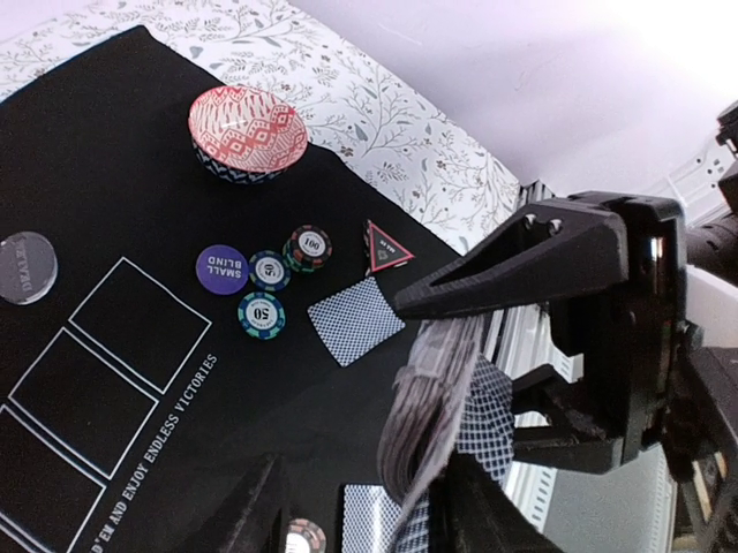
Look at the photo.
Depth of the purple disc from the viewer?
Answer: 0.322 m.
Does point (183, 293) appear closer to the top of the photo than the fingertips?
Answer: Yes.
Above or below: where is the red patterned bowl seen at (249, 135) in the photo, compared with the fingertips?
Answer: Above.
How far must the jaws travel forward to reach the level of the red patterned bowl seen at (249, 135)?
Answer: 0.350 m.
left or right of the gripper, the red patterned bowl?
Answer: Left.
